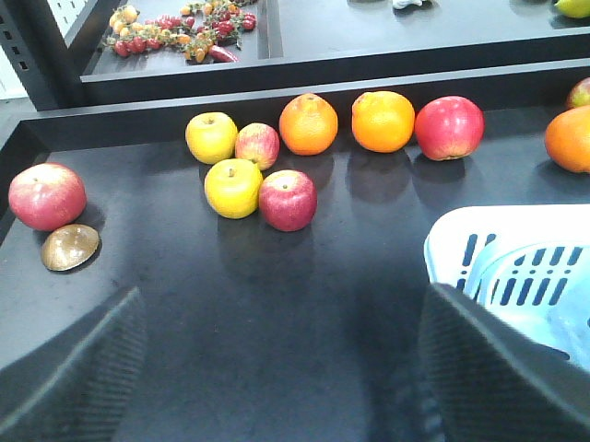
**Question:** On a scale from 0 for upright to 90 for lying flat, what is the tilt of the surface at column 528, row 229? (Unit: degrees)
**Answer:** 23

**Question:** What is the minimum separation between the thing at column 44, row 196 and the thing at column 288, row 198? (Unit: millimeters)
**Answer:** 247

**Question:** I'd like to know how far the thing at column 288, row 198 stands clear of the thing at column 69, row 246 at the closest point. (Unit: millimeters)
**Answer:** 218

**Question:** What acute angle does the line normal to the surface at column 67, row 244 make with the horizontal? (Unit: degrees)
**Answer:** 65

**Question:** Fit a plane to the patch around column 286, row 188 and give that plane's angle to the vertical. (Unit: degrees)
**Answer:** 82

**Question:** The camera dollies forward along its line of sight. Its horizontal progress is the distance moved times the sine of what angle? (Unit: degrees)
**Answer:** 43

